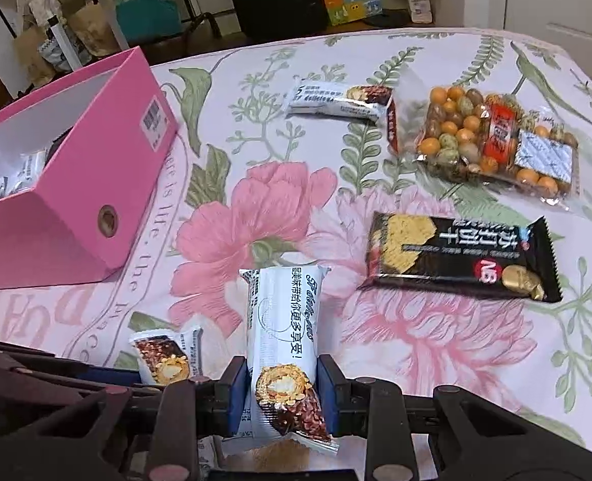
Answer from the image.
Is the spot at pixel 419,125 in front of the spot at pixel 297,371, as seen from the camera? Write 1 for yes and 0 for no. Answer: 0
Locate a white-wrapped bar and estimate the distance from the camera (cm). Answer: 285,324, 13.9 cm
